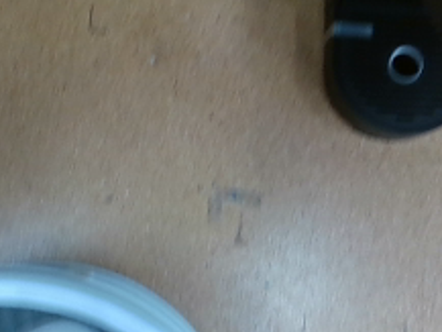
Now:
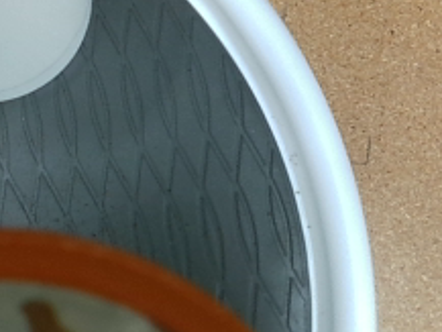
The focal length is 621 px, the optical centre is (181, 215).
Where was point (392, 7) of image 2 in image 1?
[315, 220]
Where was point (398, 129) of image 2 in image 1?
[323, 310]
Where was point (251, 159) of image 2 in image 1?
out of view
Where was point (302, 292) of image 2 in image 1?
out of view
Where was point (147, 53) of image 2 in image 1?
out of view
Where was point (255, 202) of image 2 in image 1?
out of view
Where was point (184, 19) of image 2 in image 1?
out of view
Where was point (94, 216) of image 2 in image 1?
out of view
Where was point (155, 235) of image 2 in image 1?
out of view
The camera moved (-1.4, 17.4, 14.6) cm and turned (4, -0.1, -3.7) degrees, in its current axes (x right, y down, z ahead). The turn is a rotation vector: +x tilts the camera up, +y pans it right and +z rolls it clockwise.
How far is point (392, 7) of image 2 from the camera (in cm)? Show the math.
In image 1: (315, 220)
Lens distortion: small
Without the rotation = (315, 220) rotated by (-4, 0.1, 3.7) degrees = (315, 272)
Parallax in y = 272 − 7 = 265 px
Pixels from centre = 272 − 215 = 57 px
Depth = (focal length × move down − pixels from centre × move ahead) / parallax = (621 × 17.4 − 57 × 14.6) / 265 = (10805.4 − 832.2) / 265 = 9973.2 / 265 = 37.6 cm
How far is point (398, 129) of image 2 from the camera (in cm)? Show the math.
In image 1: (323, 310)
Lens distortion: small
Without the rotation = (323, 310) rotated by (-4, 0.1, 3.7) degrees = (318, 364)
Parallax in y = 364 − 129 = 235 px
Pixels from centre = 364 − 215 = 149 px
Depth = (focal length × move down − pixels from centre × move ahead) / parallax = (621 × 17.4 − 149 × 14.6) / 235 = (10805.4 − 2175.4) / 235 = 8630 / 235 = 36.7 cm
